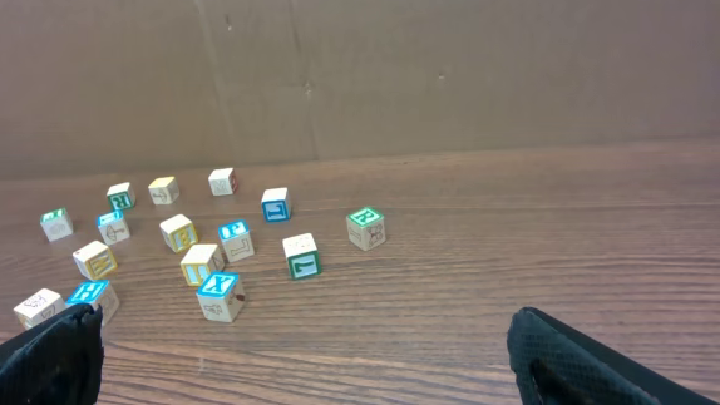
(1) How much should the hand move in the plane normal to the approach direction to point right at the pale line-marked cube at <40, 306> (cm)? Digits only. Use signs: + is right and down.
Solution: (-25.6, 19.3)
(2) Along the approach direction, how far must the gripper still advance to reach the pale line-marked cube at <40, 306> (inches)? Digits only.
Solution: 8.5
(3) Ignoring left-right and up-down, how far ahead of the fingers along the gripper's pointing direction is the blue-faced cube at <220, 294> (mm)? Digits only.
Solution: 204
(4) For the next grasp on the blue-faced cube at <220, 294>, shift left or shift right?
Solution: left
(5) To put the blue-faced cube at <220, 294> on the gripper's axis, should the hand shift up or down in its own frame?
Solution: down
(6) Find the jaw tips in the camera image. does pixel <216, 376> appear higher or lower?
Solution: Lower
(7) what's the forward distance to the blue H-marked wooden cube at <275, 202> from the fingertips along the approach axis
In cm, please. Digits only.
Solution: 35.9
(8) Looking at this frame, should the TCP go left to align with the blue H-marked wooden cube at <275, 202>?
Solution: Yes
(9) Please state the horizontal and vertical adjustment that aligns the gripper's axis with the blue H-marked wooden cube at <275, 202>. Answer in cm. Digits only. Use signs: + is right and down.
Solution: (-5.0, 15.8)
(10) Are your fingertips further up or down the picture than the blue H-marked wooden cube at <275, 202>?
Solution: Down
